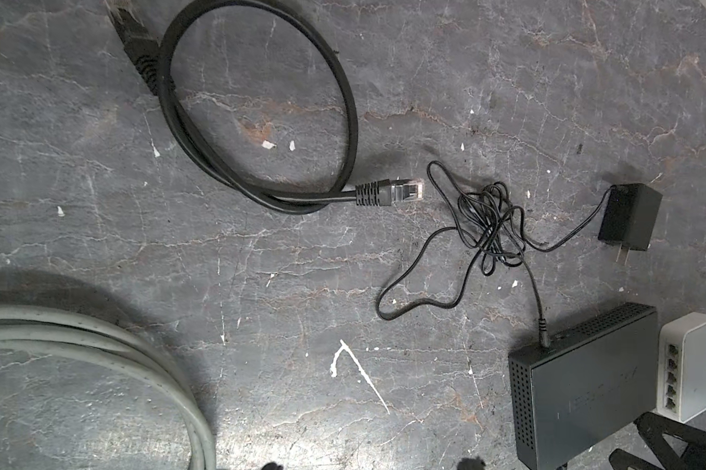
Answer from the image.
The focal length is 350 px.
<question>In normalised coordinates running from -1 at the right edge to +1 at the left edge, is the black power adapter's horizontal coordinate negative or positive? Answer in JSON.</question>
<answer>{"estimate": "negative"}</answer>
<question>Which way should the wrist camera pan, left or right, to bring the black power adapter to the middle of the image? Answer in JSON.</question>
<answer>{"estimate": "right"}</answer>
